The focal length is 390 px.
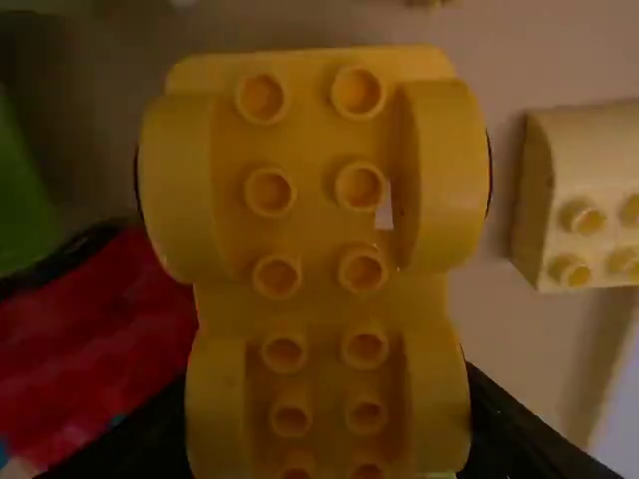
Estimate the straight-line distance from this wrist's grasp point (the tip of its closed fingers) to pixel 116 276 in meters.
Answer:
0.063

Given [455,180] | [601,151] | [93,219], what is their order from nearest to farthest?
[455,180]
[601,151]
[93,219]

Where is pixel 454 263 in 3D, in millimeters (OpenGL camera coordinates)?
(22, -4, -69)

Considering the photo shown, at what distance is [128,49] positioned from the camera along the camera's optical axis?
98 mm

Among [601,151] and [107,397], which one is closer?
[601,151]

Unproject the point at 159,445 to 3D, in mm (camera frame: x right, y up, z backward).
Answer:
(-26, -31, -60)

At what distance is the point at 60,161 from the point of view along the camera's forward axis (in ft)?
0.365

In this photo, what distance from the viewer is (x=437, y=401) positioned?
0.070 metres

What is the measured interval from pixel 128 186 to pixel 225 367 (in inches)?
2.83

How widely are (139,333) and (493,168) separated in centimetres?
11.4

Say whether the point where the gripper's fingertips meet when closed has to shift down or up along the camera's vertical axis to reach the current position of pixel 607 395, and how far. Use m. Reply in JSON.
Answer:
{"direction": "down", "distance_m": 0.030}

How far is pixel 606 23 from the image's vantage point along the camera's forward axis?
0.318 feet

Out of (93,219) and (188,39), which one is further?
(93,219)

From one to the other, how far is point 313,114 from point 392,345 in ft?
0.150

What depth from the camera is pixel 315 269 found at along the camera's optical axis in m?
0.072

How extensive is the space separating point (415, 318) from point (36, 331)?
10.6cm

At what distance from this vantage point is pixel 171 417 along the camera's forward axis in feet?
0.215

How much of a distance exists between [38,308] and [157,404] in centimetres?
6.3

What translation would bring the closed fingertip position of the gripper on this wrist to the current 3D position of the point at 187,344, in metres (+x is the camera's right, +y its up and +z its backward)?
(-0.042, 0.004, -0.020)

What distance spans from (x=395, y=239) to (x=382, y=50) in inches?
1.33

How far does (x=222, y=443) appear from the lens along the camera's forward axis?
0.069m

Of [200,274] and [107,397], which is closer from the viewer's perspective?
[200,274]

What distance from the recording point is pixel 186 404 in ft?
0.227

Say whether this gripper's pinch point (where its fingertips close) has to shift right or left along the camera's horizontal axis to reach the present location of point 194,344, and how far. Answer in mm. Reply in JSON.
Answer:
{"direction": "left", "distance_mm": 26}

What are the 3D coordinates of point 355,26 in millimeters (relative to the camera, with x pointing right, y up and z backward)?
(7, 54, -97)

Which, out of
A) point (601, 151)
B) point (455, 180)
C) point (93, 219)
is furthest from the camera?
point (93, 219)

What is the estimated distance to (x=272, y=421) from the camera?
74 millimetres
